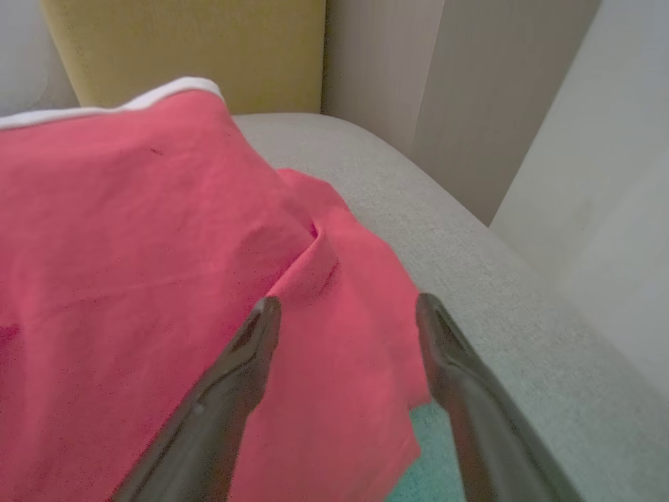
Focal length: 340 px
the point at [503, 39] z-depth (centimeters): 35.9
sensor-to-point at [513, 100] distance (centimeters): 42.7
nearer of the point at [515, 100] and the point at [313, 162]: point at [313, 162]
camera range to the point at [574, 386] (centimeters): 16.5
the point at [557, 31] distance from viewpoint (centimeters): 38.2
